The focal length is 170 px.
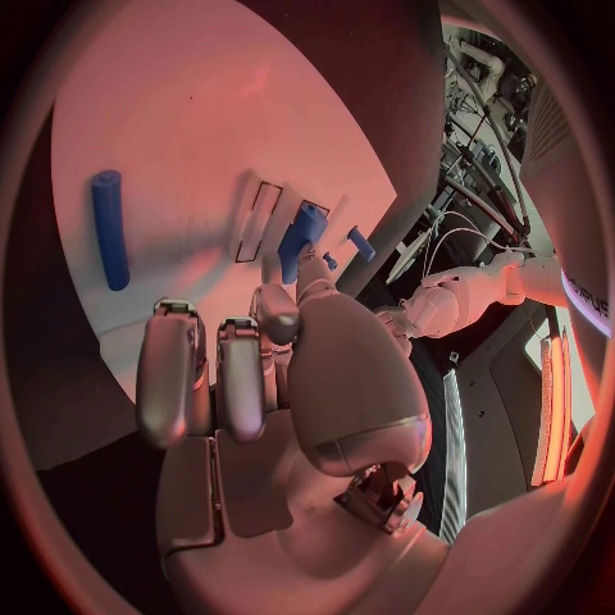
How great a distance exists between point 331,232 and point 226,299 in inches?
5.37

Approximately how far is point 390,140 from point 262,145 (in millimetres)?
163

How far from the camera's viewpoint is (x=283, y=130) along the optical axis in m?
0.085

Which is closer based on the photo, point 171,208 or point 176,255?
point 171,208

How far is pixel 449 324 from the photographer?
279 millimetres

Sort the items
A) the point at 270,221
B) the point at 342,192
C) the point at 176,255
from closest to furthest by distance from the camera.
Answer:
the point at 176,255 → the point at 270,221 → the point at 342,192

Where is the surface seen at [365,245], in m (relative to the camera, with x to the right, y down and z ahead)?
(0.084, -0.066, 0.215)

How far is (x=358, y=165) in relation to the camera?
0.491 feet

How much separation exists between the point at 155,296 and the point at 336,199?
0.593 feet

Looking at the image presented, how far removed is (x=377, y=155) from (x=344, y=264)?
18.3 centimetres

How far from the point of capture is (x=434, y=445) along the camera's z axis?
1337 mm

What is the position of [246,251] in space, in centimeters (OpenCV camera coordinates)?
(-4.3, -3.4, 12.4)

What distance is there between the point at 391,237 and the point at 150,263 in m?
0.535

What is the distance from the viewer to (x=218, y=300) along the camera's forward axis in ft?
0.510

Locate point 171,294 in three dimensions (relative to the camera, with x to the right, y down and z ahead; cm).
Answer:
(-10.1, -0.8, 10.9)

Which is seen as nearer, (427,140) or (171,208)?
(171,208)

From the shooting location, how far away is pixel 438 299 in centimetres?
27.4

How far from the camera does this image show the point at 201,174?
0.242 feet

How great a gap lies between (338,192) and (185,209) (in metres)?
0.143

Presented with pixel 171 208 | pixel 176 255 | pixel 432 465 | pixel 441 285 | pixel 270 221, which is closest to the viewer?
pixel 171 208

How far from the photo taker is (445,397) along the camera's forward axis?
6.714ft

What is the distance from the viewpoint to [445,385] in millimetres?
2209

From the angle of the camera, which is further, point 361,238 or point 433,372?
point 433,372
